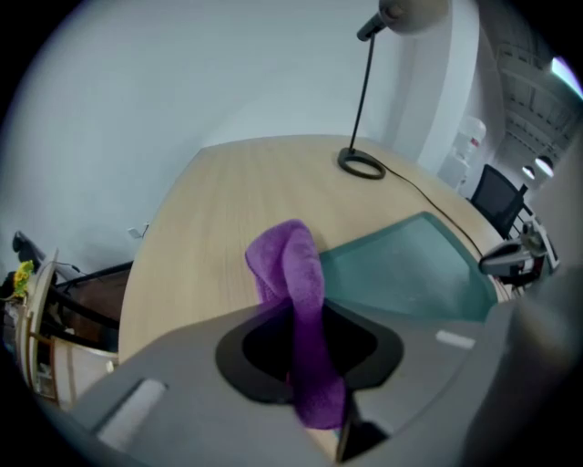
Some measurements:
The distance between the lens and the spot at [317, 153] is 42.3 cm.
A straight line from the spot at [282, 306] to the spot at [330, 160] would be 41.5 cm long.
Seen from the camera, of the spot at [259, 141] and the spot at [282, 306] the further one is the spot at [259, 141].
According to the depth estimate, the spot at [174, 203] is 23.8 cm from the camera.
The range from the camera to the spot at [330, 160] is 38.3 cm.
